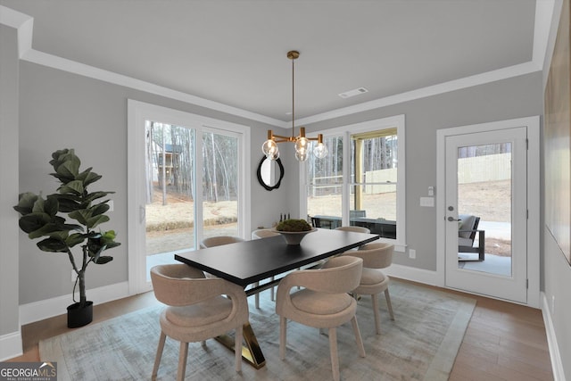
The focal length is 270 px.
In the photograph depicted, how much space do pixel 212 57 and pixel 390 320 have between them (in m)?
3.24

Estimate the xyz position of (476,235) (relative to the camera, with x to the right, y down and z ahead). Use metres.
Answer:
(2.38, 0.56, 3.38)

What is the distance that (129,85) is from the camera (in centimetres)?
339

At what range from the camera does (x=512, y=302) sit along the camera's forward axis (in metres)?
3.13

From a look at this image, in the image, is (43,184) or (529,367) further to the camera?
(43,184)

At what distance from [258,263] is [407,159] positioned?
2977mm

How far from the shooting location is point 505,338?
2396mm

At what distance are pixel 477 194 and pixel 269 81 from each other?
9.75 feet

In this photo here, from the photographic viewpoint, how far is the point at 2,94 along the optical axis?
212 cm

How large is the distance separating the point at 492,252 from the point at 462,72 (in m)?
2.19

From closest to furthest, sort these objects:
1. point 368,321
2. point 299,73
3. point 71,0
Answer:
point 71,0 → point 368,321 → point 299,73

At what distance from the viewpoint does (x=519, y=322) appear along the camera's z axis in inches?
105

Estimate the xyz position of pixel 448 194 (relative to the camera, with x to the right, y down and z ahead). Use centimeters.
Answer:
(215, 6, 358)

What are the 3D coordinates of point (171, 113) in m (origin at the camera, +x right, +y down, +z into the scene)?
(-1.60, -1.08, 3.80)

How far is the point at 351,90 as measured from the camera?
3822mm

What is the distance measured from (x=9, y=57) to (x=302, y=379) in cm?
331

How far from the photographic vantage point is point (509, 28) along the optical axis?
2.37 m

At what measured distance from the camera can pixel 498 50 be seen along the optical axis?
2.73 meters

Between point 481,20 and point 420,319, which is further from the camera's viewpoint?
point 420,319

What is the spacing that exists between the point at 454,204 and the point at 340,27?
2.64 metres

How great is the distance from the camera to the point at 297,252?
2297 mm

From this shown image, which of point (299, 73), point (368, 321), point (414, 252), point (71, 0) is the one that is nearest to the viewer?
point (71, 0)

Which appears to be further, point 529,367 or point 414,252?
point 414,252
